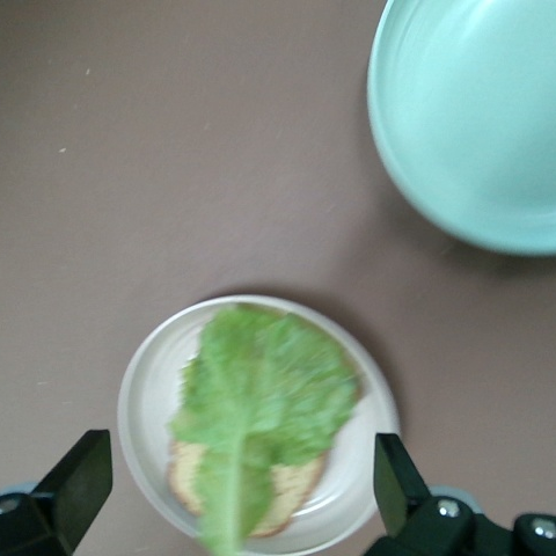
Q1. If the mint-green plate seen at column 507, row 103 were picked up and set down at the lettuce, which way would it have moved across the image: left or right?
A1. Left.

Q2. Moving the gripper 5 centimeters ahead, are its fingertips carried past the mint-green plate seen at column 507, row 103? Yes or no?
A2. No.

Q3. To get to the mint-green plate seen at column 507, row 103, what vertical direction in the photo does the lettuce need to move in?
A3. Up.

